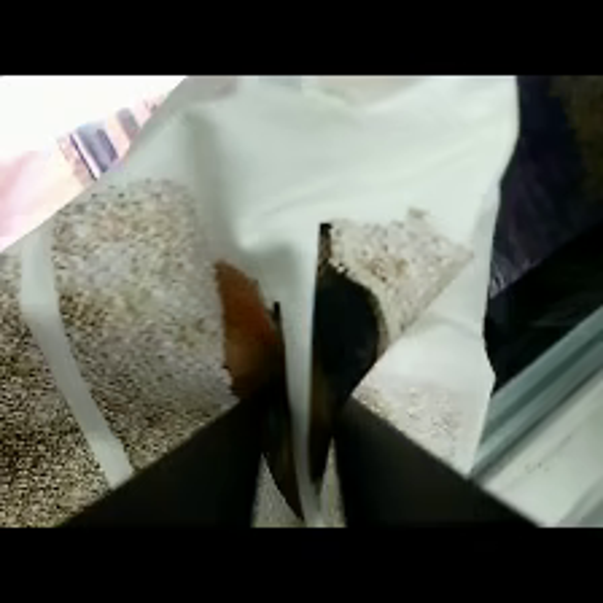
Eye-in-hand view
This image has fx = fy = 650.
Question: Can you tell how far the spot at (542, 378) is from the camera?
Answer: 50.3 cm

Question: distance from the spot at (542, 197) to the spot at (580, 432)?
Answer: 18.7 cm

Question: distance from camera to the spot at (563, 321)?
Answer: 51.3 cm

